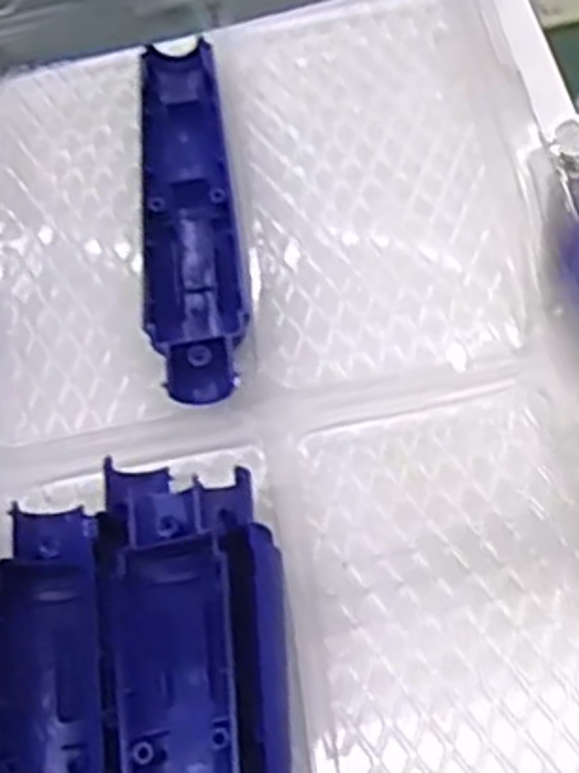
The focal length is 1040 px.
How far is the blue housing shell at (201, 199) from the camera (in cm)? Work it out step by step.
Edge pixels: (198, 39), (203, 404)
Physical size ≈ 14.5 cm
Size in pixels = √((203 - 198)² + (404 - 39)²) = 365 px
Distance from the camera = focal length · physical size / size in pixels = 1040 · 14.5 / 365 = 41.3 cm
